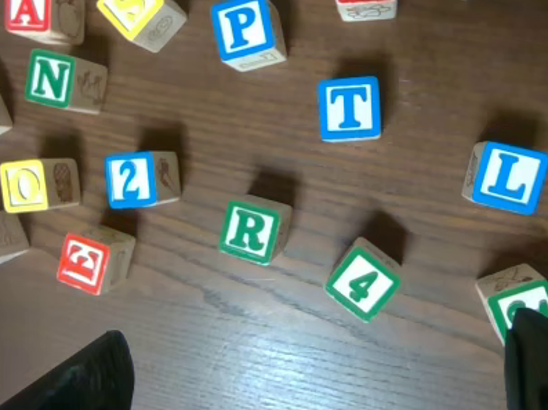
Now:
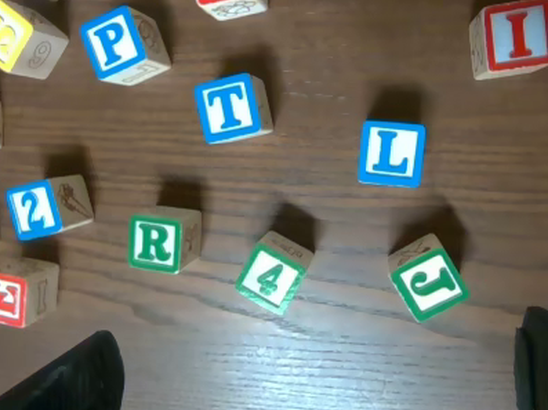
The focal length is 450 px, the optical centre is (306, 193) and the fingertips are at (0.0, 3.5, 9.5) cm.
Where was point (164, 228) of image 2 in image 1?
[262, 218]
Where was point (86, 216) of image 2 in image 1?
[175, 193]
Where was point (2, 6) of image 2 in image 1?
out of view
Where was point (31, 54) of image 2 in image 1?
[153, 26]
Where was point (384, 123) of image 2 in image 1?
[506, 146]
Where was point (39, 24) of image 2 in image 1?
out of view
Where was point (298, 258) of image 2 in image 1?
[393, 269]
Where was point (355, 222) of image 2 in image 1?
[448, 241]
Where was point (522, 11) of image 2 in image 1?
out of view
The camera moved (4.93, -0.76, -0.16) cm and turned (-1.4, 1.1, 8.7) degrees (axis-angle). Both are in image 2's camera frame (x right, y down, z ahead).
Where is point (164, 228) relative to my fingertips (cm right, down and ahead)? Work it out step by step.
In image 1: (262, 218)
Lens distortion: small
With the camera's turn undone = (262, 218) rotated by (1.4, -1.1, -8.7) degrees = (257, 214)
Disparity in x = 257 - 164 = 93 px
Pixels from centre = 257 - 306 = -49 px
Depth = (focal length * move right - pixels from centre * move ahead) / disparity = (450 * 4.93 - (-49) * (-0.16)) / 93 = (2218.5 - 7.84) / 93 = 2210.66 / 93 = 23.8 cm
Right of the camera = (x - centre x) * depth / focal length = (164 - 306) * 23.8 / 450 = -7.5 cm
Down from the camera = (y - centre y) * depth / focal length = (228 - 193) * 23.8 / 450 = 1.9 cm
Offset = (right, down, depth) - fingertips = (-7.5, 1.9, 23.8) - (0.0, 3.5, 9.5) = (-7.5, -1.6, 14.3) cm
Between the fingers? no
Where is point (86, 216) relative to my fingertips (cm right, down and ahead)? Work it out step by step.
In image 1: (175, 193)
Lens distortion: small
With the camera's turn undone = (175, 193) rotated by (1.4, -1.1, -8.7) degrees = (166, 203)
Disparity in x = 166 - 86 = 80 px
Pixels from centre = 166 - 306 = -140 px
Depth = (focal length * move right - pixels from centre * move ahead) / disparity = (450 * 4.93 - (-140) * (-0.16)) / 80 = (2218.5 - 22.4) / 80 = 2196.1 / 80 = 27.5 cm
Right of the camera = (x - centre x) * depth / focal length = (86 - 306) * 27.5 / 450 = -13.4 cm
Down from the camera = (y - centre y) * depth / focal length = (216 - 193) * 27.5 / 450 = 1.4 cm
Offset = (right, down, depth) - fingertips = (-13.4, 1.4, 27.5) - (0.0, 3.5, 9.5) = (-13.4, -2.1, 18.0) cm
Between the fingers? no
